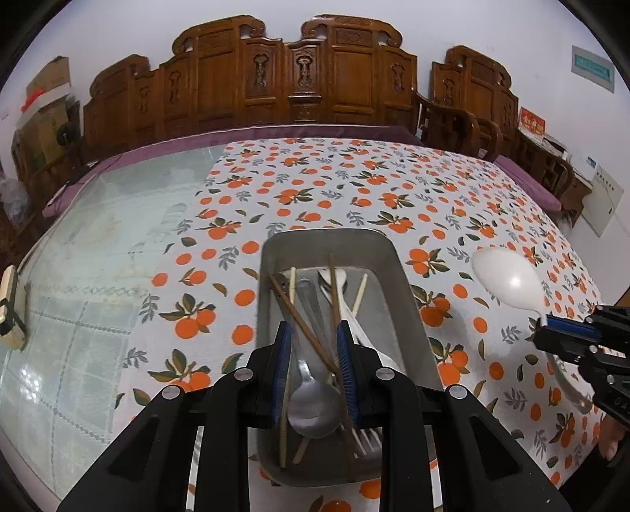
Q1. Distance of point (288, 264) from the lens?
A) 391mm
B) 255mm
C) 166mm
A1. B)

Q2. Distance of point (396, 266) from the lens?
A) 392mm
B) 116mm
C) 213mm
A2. C)

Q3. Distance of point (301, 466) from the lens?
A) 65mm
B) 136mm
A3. B)

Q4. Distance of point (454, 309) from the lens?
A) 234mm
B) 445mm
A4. A)

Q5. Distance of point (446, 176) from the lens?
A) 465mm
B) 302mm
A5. A)

